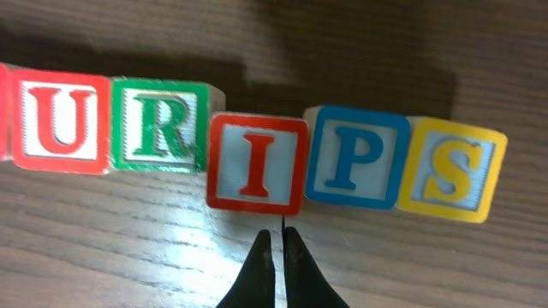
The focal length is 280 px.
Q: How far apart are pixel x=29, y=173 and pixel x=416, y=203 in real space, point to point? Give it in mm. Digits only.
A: 150
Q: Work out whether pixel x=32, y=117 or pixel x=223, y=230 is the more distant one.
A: pixel x=223, y=230
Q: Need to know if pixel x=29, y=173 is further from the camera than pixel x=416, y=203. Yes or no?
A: Yes
